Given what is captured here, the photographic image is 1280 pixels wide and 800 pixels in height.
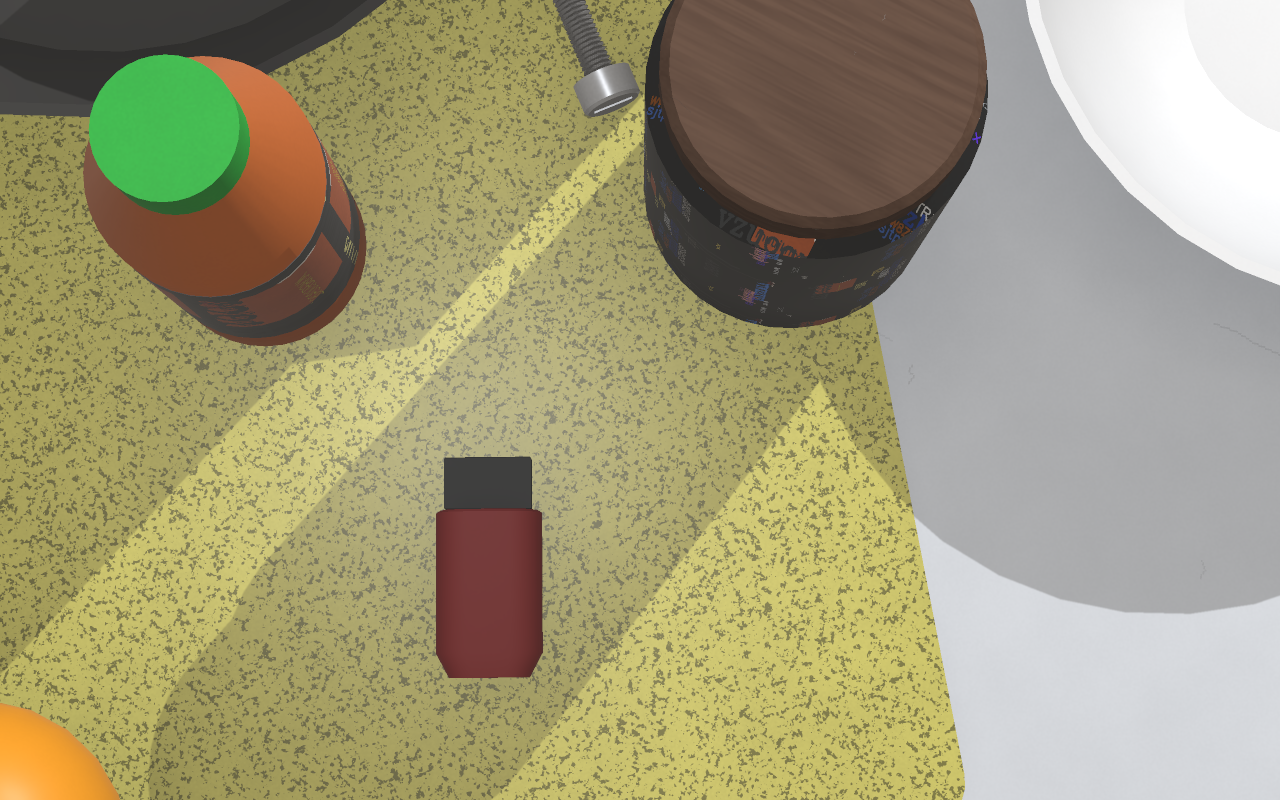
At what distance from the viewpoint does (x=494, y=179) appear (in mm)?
600

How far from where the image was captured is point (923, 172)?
1.557 feet

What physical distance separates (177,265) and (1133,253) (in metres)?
0.245

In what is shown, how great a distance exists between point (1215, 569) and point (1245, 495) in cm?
2.0

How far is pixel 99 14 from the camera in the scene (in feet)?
1.971

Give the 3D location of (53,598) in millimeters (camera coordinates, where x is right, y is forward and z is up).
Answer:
(-146, 587, -49)

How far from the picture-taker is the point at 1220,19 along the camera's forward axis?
23.68 inches

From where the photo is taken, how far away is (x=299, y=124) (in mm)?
506

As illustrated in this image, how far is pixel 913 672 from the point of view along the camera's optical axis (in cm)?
58.5

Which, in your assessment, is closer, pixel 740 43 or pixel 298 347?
pixel 740 43

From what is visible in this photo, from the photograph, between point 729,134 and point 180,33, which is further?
point 180,33

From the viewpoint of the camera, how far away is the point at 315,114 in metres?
0.602

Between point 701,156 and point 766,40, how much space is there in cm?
2.7

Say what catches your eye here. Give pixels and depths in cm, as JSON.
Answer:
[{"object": "jar", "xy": [806, 146], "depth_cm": 47.5}, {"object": "plug", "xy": [488, 569], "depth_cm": 57.3}]

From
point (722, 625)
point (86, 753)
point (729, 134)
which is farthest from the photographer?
point (722, 625)

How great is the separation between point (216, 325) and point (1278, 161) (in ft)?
0.880

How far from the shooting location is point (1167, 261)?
0.598m

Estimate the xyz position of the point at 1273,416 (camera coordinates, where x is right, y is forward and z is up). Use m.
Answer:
(0.160, 0.594, -0.004)
